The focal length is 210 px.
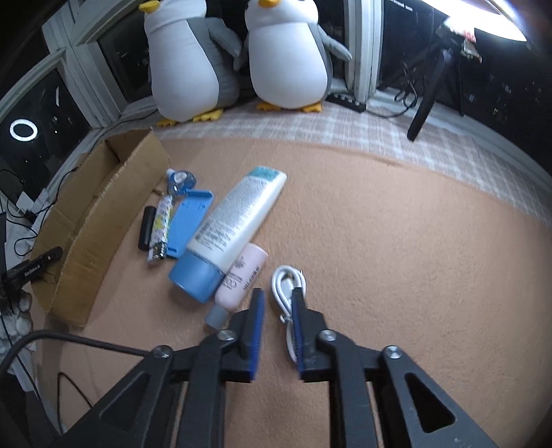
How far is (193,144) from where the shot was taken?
0.919 ft

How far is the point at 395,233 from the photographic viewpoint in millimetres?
176

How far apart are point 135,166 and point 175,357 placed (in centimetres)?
22.1

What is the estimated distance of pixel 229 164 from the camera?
24.5cm

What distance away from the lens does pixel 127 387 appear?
0.146ft

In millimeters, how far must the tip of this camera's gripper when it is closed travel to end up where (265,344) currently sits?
48

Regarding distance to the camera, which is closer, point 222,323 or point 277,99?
point 222,323

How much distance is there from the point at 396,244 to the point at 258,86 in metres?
0.286

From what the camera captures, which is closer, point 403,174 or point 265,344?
point 265,344

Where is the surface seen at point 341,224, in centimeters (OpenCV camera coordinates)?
(5.9, -1.3, 18.7)

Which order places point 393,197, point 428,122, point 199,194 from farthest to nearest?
point 428,122
point 199,194
point 393,197

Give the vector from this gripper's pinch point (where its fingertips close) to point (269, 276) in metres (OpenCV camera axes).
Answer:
(-0.007, -0.006, 0.044)

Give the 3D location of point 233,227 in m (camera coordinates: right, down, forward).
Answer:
(-0.035, -0.009, 0.169)

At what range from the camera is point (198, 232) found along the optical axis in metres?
0.171

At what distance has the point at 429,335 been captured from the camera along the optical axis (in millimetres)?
130

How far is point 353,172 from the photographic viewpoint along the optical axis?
0.706ft

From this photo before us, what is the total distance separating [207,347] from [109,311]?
19.4cm

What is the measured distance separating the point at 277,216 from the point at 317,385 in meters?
0.150

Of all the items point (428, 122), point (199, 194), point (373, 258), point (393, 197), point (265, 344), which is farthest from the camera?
point (428, 122)

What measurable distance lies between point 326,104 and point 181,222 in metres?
0.293

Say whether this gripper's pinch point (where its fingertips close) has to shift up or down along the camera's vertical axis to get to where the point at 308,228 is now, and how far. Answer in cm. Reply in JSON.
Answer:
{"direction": "up", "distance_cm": 4.6}

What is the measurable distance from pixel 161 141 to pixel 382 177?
347 millimetres

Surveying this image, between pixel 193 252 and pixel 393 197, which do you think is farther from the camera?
pixel 393 197

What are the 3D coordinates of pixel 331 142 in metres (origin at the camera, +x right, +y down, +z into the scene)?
(0.069, -0.123, 0.246)

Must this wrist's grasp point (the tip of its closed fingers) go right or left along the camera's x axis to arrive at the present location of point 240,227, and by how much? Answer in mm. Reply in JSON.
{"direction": "left", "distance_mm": 30}

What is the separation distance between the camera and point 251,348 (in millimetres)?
73

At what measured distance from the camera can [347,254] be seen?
174 millimetres
